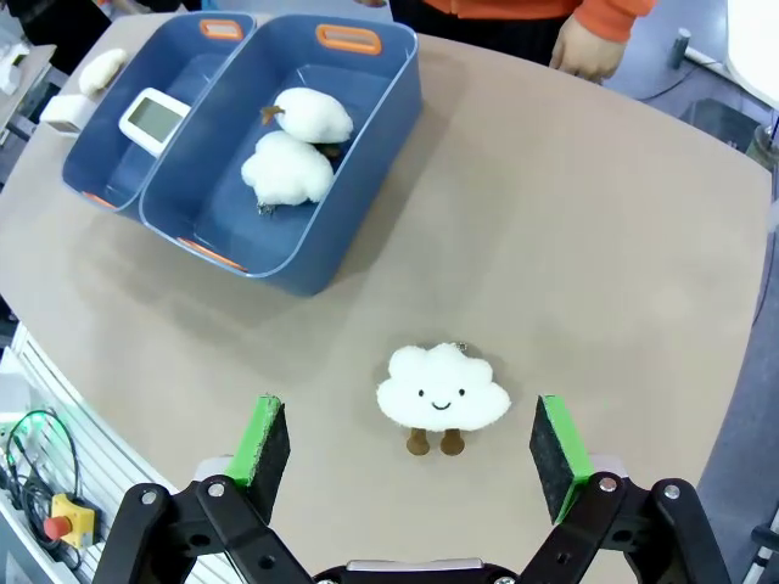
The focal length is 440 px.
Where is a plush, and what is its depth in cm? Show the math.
Position in the image: (441, 387)
Opposite edges: (397, 423), (487, 361)
Span in pixels = √((487 − 397)² + (423 − 361)²) = 109 px
Real span ≈ 8.7 cm
Distance = focal length × real span / span in pixels = 440 × 8.7 / 109 = 35.1 cm
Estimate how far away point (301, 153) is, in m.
0.401
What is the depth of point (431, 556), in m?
0.340
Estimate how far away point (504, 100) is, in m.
0.431
